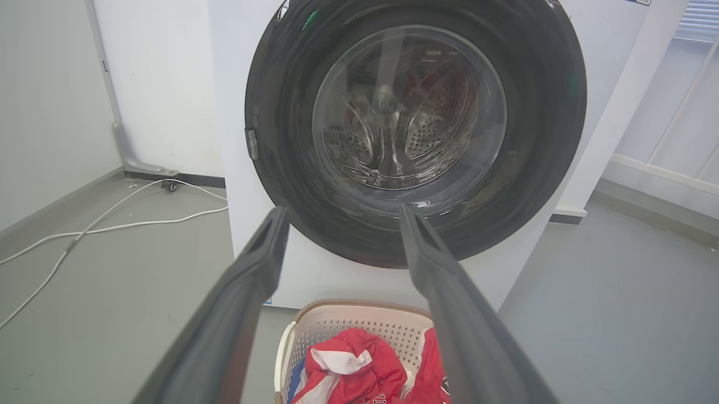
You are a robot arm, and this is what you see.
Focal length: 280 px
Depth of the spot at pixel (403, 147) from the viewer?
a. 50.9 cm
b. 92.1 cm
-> a
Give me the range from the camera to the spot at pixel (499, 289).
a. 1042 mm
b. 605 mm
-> b
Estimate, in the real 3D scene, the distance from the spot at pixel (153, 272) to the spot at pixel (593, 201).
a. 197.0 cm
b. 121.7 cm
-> a
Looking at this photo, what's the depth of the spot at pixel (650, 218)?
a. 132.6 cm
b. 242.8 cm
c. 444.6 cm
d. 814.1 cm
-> a
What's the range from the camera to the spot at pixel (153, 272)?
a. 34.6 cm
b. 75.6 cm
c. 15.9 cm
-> b
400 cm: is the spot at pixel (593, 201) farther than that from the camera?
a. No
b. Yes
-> a
